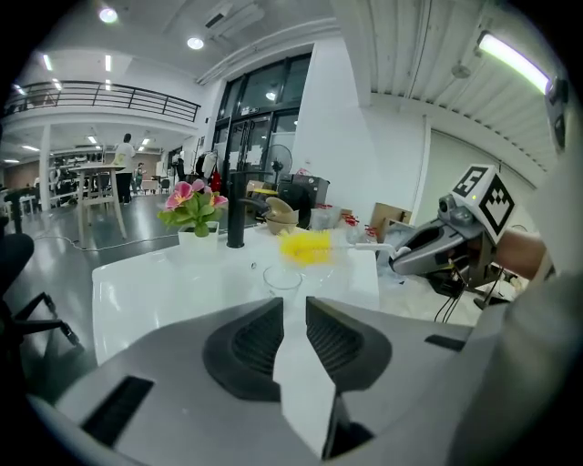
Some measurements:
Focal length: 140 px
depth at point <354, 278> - 29 cm
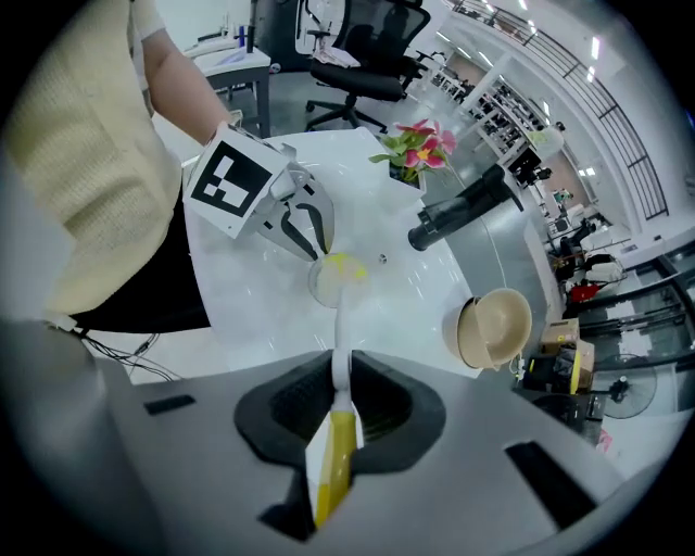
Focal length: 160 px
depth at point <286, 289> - 21 cm
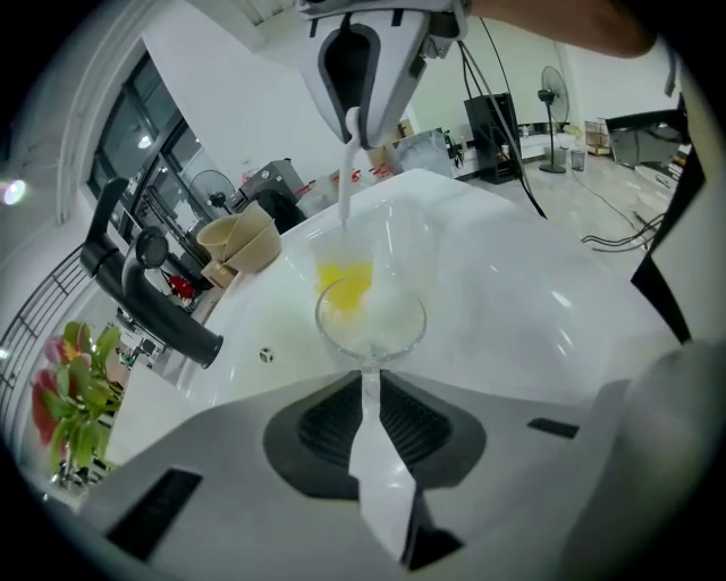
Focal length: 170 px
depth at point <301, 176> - 175 cm
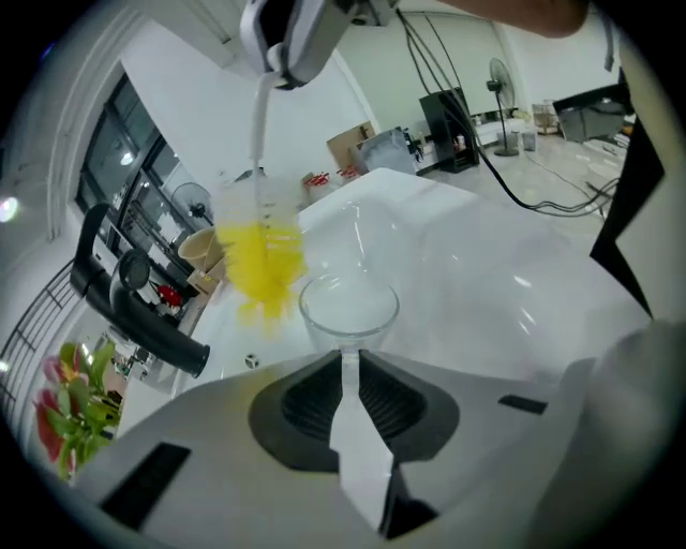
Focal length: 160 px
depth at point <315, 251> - 26 cm
